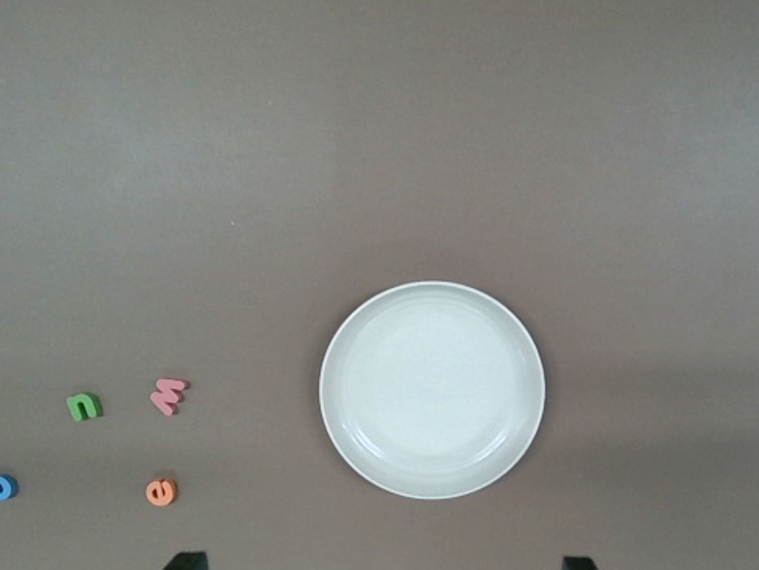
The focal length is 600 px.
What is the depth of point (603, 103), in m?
0.507
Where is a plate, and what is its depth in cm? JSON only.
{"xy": [431, 380], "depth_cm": 54.7}
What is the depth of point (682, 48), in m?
0.499
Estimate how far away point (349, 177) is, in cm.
51.8
